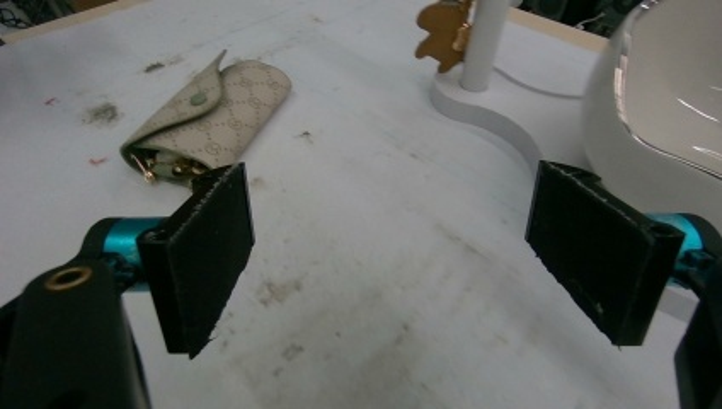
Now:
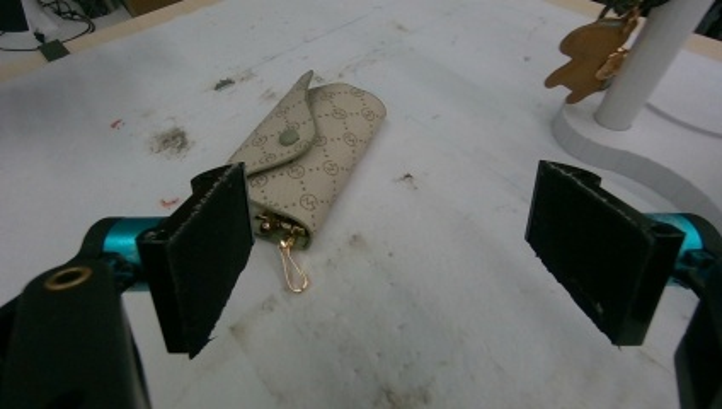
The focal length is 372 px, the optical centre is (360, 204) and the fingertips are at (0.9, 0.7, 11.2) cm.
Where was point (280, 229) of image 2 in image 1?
[191, 174]
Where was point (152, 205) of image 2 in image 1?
[82, 165]
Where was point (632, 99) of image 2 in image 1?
[482, 65]
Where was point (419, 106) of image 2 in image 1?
[323, 81]
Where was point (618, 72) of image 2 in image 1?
[469, 43]
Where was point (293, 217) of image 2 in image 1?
[199, 160]
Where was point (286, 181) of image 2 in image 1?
[195, 133]
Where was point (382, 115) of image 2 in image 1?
[287, 86]
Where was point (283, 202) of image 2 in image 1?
[190, 148]
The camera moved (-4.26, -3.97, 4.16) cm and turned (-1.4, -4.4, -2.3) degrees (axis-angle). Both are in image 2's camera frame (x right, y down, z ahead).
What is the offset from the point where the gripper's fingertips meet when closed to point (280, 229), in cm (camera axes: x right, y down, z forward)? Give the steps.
Same point in image 1: (191, 174)
Lens distortion: small
Corrected for the turn = (191, 174) rotated by (1.4, 4.4, 2.3) degrees = (225, 160)
Shift in y = 160 - 229 = -69 px
Pixels from centre = 160 - 204 = -44 px
Depth = (focal length * move down - pixels from centre * move ahead) / shift = (372 * (-3.97) - (-44) * 4.16) / (-69) = (-1476.84 - (-183.04)) / (-69) = -1293.8 / (-69) = 18.8 cm
Right of the camera = (x - centre x) * depth / focal length = (280 - 360) * 18.8 / 372 = -4.0 cm
Down from the camera = (y - centre y) * depth / focal length = (229 - 204) * 18.8 / 372 = 1.3 cm
From the fingertips = (right, down, depth) - fingertips = (-4.0, 1.3, 18.8) - (0.9, 0.7, 11.2) = (-4.9, 0.6, 7.6) cm
If I closed now, would that point be between the fingertips? no
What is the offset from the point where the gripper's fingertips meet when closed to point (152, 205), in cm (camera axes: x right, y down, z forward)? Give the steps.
Same point in image 1: (82, 165)
Lens distortion: small
Corrected for the turn = (82, 165) rotated by (1.4, 4.4, 2.3) degrees = (125, 148)
Shift in y = 148 - 205 = -57 px
Pixels from centre = 148 - 204 = -56 px
Depth = (focal length * move down - pixels from centre * move ahead) / shift = (372 * (-3.97) - (-56) * 4.16) / (-57) = (-1476.84 - (-232.96)) / (-57) = -1243.88 / (-57) = 21.8 cm
Right of the camera ≈ -12.3 cm
Down from the camera ≈ 0.1 cm
From the fingertips = (right, down, depth) - fingertips = (-12.3, 0.1, 21.8) - (0.9, 0.7, 11.2) = (-13.2, -0.6, 10.6) cm
If I closed now, would that point be between the fingertips? no
